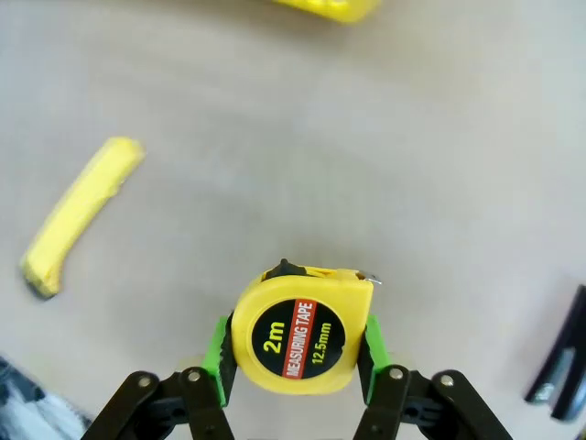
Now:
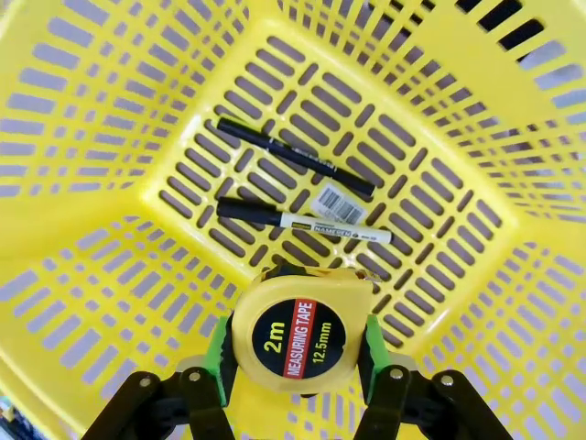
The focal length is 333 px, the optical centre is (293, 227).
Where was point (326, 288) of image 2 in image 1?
moved
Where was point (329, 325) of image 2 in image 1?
moved
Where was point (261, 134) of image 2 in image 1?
out of view
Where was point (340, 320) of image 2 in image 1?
moved
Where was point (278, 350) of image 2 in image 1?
moved
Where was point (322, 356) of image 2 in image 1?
moved
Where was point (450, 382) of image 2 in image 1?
on the gripper
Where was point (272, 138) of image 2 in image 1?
out of view
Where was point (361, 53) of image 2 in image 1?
out of view
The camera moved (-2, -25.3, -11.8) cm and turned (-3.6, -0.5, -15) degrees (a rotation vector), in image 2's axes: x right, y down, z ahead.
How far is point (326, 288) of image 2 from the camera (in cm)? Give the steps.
In image 1: it moved, so can't triangulate
Estimated depth ≈ 12.9 cm
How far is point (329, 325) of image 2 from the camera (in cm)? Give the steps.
In image 1: it moved, so can't triangulate
Estimated depth ≈ 13.1 cm
